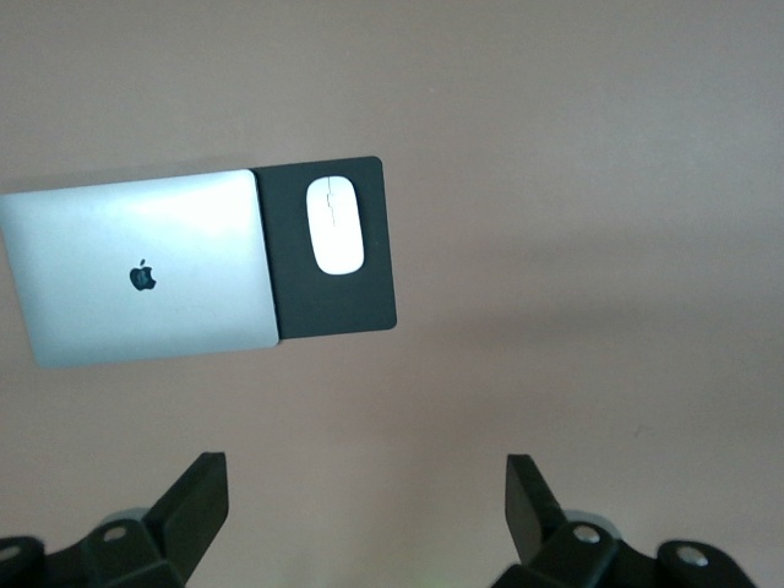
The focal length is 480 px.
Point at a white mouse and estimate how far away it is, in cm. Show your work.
Position in the image: (333, 213)
Edges: (327, 176), (341, 274)
Size in pixels = √((341 - 327)² + (274 - 176)²) = 99 px
True size ≈ 11.5 cm
Distance from the camera = focal length · true size / size in pixels = 480 · 11.5 / 99 = 55.8 cm
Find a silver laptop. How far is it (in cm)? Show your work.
Position in the image: (131, 270)
Edges: (16, 283), (266, 257)
Size in pixels = √((266 - 16)² + (283 - 257)²) = 251 px
True size ≈ 30.1 cm
Distance from the camera = focal length · true size / size in pixels = 480 · 30.1 / 251 = 57.6 cm
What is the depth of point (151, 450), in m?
0.612
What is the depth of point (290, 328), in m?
0.585
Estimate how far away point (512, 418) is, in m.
0.615
